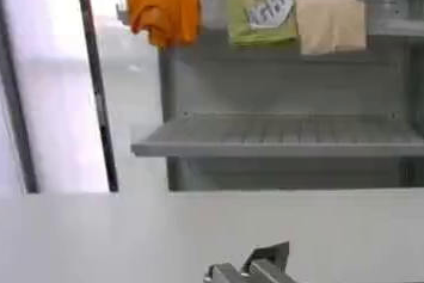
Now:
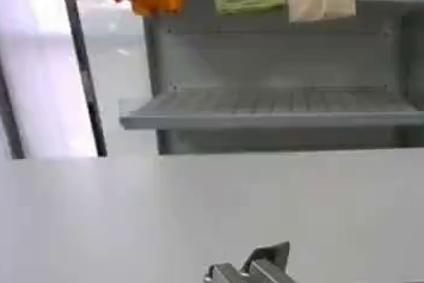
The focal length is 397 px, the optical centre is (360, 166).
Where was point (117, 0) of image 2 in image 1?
[134, 32]
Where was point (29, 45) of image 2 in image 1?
[46, 71]
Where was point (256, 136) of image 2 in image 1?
[264, 163]
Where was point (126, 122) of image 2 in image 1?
[136, 149]
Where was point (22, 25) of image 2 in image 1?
[40, 50]
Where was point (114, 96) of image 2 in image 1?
[126, 122]
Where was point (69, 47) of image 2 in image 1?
[86, 73]
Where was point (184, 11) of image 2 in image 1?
[198, 43]
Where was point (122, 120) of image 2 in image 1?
[133, 147]
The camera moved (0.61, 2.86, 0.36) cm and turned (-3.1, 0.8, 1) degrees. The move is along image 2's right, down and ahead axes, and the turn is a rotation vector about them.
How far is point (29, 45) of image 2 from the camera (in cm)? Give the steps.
Match in image 1: (46, 71)
Lens distortion: too large to triangulate
Estimated depth ≈ 157.8 cm
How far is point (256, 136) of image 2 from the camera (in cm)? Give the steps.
Match in image 1: (264, 163)
Lens distortion: small
Without the rotation = (264, 163) rotated by (3.1, -0.8, -1) degrees = (258, 143)
Shift in y = 143 - 136 = 7 px, too small to triangulate
Estimated depth ≈ 154.1 cm
